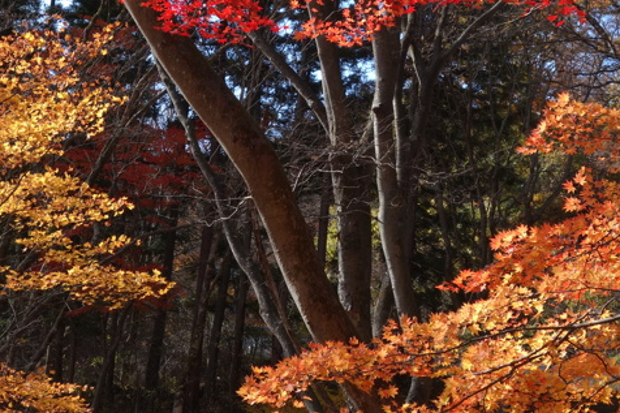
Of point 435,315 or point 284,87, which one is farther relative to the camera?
point 284,87

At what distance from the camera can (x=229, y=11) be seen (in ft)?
20.7

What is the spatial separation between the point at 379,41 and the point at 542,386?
10.5 feet

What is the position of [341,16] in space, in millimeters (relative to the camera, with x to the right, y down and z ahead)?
(295, -1757, 8164)

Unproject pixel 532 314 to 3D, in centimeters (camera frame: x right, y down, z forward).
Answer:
(125, 60, 507)

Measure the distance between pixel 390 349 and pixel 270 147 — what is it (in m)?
1.58

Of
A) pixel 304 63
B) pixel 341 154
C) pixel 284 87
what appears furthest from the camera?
pixel 284 87

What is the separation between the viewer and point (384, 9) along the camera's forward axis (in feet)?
22.1

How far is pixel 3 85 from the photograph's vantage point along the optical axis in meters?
8.32

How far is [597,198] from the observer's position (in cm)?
580

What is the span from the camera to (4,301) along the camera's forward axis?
16035 mm

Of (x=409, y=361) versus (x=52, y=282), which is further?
(x=52, y=282)

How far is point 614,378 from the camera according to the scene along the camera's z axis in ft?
16.0

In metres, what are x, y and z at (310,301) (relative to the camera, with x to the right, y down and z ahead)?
(0.01, 0.62, 5.95)

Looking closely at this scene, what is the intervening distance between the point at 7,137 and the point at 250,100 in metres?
4.83

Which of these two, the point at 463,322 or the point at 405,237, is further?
the point at 405,237

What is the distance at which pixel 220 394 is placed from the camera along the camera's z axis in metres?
18.3

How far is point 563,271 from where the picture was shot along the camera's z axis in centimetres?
477

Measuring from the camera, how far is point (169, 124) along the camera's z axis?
15.6 metres

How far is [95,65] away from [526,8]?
6.04 meters

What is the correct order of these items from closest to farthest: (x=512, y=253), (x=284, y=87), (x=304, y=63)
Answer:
(x=512, y=253), (x=304, y=63), (x=284, y=87)

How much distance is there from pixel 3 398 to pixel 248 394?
455 cm

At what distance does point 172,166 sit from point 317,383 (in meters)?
8.96
